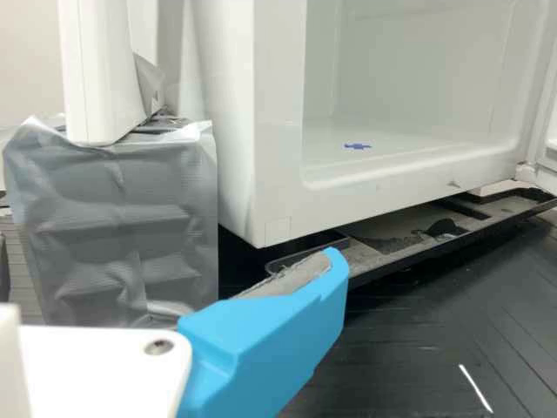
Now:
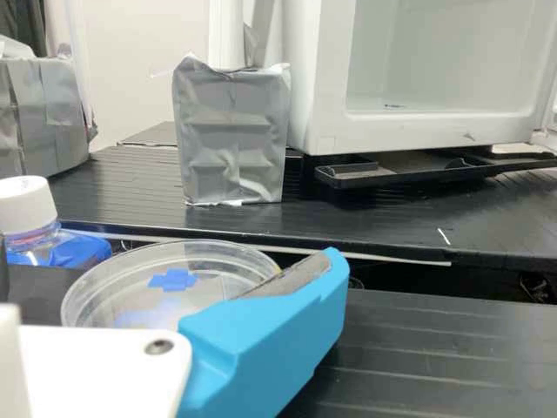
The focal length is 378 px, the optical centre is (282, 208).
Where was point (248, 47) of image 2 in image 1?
[146, 89]
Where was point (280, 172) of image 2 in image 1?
[213, 281]
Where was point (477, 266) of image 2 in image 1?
out of view
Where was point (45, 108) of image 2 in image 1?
out of view
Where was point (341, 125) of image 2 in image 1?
[298, 200]
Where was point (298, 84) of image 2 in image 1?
[228, 146]
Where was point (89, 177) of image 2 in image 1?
out of view
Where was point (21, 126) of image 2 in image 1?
out of view
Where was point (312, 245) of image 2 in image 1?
out of view
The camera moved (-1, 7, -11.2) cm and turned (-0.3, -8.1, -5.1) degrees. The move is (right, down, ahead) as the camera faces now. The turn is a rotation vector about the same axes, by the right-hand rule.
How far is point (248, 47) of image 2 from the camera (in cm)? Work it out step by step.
In image 1: (146, 89)
Lens distortion: small
With the camera's turn undone = (146, 89) rotated by (0.3, 8.1, 5.1) degrees = (214, 82)
Parallax in y = 82 - 47 = 35 px
Pixels from centre = 82 - 208 = -126 px
Depth = (focal length · move down - pixels from centre · move ahead) / parallax = (378 · 7 - (-126) · (-11.2)) / 35 = (2646 - 1411.2) / 35 = 1234.8 / 35 = 35.3 cm
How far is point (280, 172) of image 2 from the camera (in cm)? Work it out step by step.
In image 1: (213, 281)
Lens distortion: small
With the camera's turn undone = (213, 281) rotated by (0.3, 8.1, 5.1) degrees = (261, 274)
Parallax in y = 274 - 172 = 102 px
Pixels from centre = 274 - 208 = 66 px
Depth = (focal length · move down - pixels from centre · move ahead) / parallax = (378 · 7 - 66 · (-11.2)) / 102 = (2646 - (-739.2)) / 102 = 3385.2 / 102 = 33.2 cm
